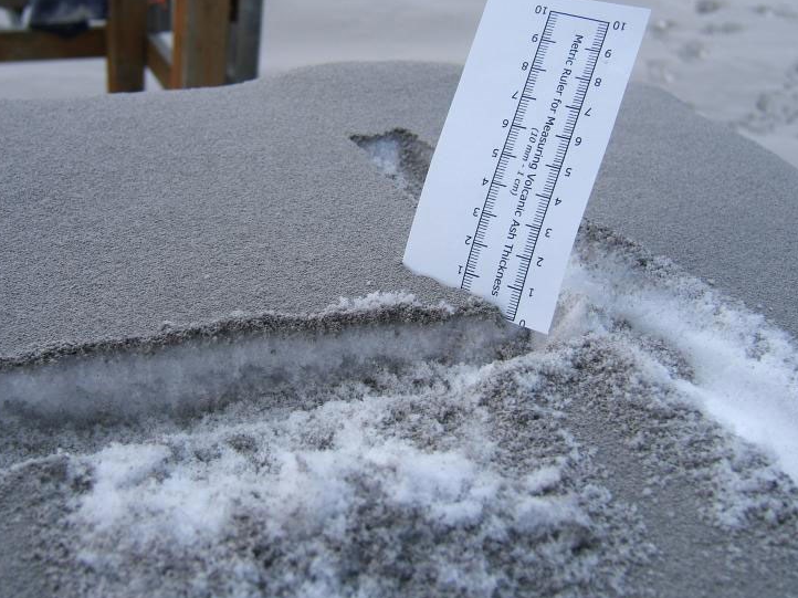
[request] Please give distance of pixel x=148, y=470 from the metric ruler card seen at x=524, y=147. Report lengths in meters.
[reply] Estimated: 0.155 m.
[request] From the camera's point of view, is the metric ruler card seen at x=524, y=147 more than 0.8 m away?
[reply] No
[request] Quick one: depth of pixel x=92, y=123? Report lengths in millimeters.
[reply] I'd estimate 465 mm.
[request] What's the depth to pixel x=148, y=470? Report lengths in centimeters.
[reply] Depth: 34.1 cm.
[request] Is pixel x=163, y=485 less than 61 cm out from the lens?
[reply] Yes
